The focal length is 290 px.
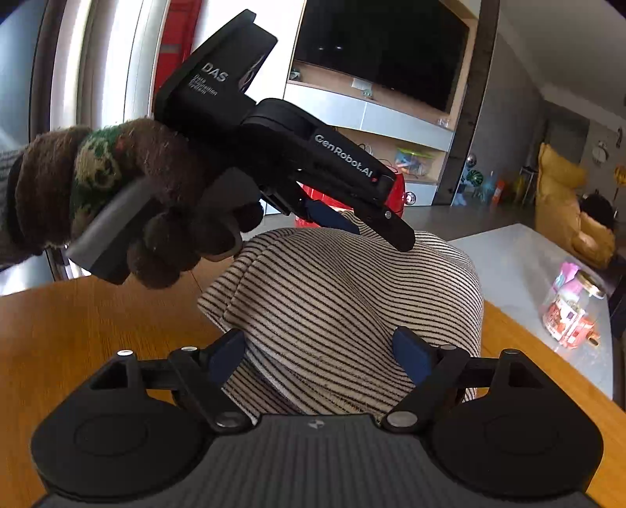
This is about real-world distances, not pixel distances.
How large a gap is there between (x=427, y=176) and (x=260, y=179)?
265.2 centimetres

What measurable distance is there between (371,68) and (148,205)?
77.37 inches

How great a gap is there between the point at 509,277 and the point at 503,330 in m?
0.514

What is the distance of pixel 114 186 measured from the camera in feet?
0.442

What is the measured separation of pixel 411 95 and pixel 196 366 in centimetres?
235.7

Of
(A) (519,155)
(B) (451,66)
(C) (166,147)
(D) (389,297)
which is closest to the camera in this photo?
(C) (166,147)

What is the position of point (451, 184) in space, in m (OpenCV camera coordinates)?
(1.359, -0.814, 2.642)

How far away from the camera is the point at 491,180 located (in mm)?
3384

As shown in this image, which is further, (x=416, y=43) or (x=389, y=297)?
(x=416, y=43)

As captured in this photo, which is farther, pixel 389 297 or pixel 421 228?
pixel 421 228

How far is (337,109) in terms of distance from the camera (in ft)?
5.004

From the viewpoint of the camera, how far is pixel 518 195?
4378 millimetres

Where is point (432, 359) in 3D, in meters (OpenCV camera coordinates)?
(0.042, 0.034, 0.095)

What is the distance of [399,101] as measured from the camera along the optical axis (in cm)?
188.3

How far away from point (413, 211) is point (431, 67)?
4.065ft

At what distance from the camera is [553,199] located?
5.481 feet

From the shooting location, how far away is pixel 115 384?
0.067 m

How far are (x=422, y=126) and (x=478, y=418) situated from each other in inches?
93.73

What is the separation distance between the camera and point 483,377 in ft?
0.250

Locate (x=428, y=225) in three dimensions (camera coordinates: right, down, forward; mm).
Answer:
(864, -310, 2118)

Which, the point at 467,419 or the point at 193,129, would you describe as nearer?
the point at 467,419

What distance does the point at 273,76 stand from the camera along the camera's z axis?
1.193 m

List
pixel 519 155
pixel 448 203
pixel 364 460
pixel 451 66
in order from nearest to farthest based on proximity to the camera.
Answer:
pixel 364 460, pixel 451 66, pixel 448 203, pixel 519 155
